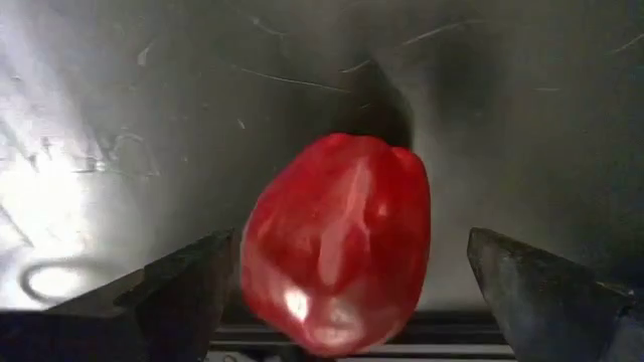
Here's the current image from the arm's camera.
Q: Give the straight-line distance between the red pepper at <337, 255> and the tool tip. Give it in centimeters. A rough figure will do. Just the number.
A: 1
